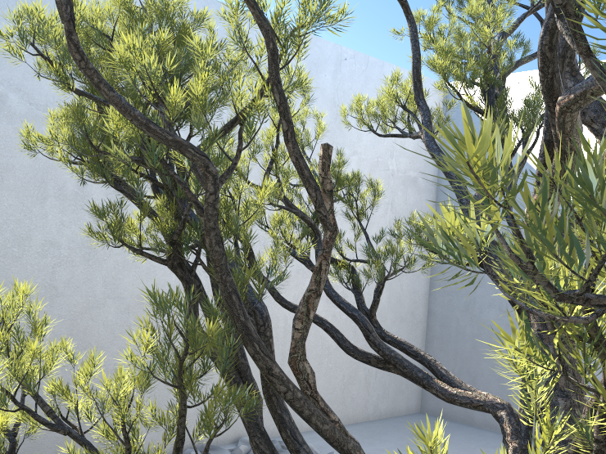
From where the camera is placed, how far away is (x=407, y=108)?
2.04 meters

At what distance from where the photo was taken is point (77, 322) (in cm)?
394

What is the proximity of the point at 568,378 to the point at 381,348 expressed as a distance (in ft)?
4.93

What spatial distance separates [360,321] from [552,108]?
79 centimetres

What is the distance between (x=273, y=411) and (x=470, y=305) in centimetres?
453

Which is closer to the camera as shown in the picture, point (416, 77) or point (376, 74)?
point (416, 77)

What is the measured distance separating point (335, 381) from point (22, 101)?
2.84 metres

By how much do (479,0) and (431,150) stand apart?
84 centimetres

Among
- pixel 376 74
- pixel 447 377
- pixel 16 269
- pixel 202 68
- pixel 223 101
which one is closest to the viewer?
pixel 202 68

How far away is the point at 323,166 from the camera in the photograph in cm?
104

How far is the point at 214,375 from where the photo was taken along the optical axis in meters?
4.54

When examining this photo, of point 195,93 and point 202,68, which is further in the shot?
point 202,68

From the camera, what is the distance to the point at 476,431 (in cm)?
537

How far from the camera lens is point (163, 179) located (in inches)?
54.5

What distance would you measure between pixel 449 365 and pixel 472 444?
35.2 inches

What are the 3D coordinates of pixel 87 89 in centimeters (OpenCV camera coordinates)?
(-42, -27, 147)

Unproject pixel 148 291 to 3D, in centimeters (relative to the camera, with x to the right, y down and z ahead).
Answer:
(-20, 9, 96)

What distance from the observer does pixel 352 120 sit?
17.4ft

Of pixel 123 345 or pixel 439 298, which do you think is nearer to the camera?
pixel 123 345

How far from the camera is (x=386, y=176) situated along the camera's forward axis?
5.58 m

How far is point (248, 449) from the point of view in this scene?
4405 millimetres

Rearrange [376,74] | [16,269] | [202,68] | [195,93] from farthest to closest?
[376,74]
[16,269]
[202,68]
[195,93]

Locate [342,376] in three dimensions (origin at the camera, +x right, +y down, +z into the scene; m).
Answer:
(0.29, 1.11, 5.31)
